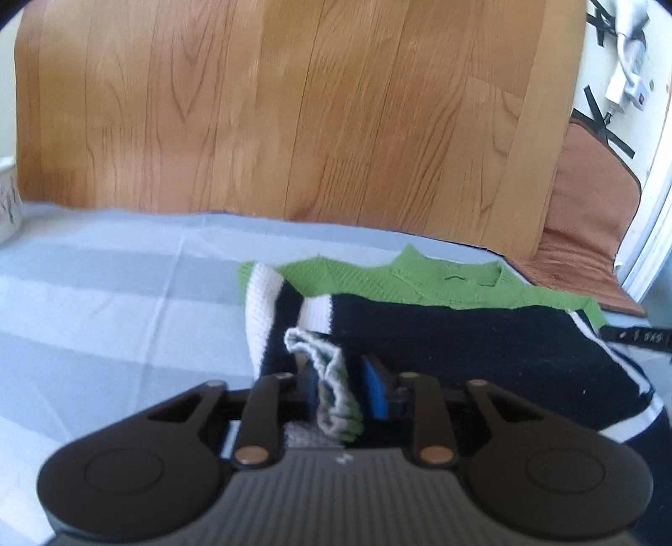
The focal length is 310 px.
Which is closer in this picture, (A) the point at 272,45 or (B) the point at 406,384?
(B) the point at 406,384

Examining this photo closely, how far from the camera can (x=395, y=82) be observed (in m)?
0.278

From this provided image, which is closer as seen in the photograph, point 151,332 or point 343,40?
point 151,332

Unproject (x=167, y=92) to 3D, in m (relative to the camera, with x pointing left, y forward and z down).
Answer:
(0.188, 0.241, -0.210)

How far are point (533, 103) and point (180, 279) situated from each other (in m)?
0.441

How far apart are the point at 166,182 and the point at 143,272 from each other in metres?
0.146

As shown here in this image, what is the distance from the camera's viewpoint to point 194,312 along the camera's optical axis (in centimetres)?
18.9

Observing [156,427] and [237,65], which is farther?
[237,65]

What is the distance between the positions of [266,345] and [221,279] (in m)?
0.097

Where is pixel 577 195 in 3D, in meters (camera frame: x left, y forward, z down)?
(-0.365, 0.372, -0.149)

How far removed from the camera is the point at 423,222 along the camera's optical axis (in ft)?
1.242

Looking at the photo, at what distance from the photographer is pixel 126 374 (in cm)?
13.6

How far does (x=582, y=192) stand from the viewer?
0.371m

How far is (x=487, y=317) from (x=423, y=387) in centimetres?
16.0

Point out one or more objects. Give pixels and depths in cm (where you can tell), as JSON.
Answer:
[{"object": "small knitted sweater", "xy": [462, 332], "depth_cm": 20.1}, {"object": "white mug", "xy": [9, 198]}, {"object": "wooden board", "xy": [294, 114], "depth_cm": 28.6}]

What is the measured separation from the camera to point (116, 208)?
0.947 feet

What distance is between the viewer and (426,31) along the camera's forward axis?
0.794 feet

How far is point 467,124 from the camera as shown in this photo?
1.019ft
